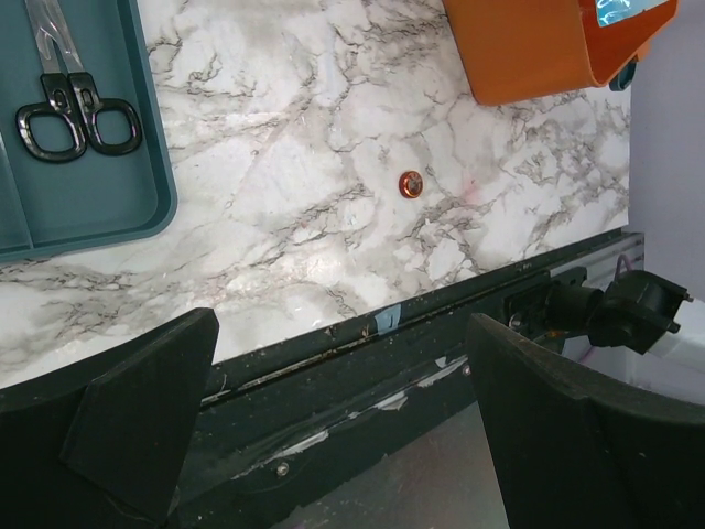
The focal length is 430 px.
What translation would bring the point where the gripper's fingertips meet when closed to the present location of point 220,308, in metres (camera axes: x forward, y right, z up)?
(0.168, -0.093, -0.009)

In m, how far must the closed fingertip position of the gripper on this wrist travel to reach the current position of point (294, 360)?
0.235

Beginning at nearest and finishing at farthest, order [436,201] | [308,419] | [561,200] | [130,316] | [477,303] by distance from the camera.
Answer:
[130,316] < [308,419] < [436,201] < [477,303] < [561,200]

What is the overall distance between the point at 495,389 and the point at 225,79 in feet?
0.919

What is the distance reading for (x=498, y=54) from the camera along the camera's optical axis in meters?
0.409

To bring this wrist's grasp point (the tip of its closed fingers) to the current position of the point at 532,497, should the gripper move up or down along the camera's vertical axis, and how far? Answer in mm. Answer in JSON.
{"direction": "down", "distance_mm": 30}

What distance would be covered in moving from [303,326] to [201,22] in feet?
0.770

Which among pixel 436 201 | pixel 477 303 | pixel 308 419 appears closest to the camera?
pixel 308 419

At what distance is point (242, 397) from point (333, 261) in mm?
132

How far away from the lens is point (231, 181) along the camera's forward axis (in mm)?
312

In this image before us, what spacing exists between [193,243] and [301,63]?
16.3cm

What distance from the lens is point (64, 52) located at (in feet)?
0.790

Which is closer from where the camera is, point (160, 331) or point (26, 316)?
point (160, 331)

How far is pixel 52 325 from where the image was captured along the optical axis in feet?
0.839

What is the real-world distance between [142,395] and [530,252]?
53.9cm

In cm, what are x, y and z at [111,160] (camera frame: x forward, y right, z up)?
(26.3, -15.0, 6.7)

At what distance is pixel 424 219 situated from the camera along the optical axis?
43.5 centimetres

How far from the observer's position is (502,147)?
1.644 ft

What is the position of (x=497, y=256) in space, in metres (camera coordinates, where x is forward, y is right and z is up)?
(0.516, 0.170, 0.016)

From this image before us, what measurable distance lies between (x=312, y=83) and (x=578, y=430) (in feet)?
1.085

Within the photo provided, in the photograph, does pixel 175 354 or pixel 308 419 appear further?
pixel 308 419

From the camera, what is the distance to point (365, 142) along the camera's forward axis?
1.249ft

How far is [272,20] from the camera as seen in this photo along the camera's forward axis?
317 mm

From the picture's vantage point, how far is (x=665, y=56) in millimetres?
668

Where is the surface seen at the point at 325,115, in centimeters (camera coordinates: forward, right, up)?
(35.3, -2.5, 12.7)

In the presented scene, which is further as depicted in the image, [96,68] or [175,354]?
[96,68]

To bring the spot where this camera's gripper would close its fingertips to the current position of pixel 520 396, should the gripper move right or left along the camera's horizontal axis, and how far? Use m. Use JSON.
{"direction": "right", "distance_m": 0.044}
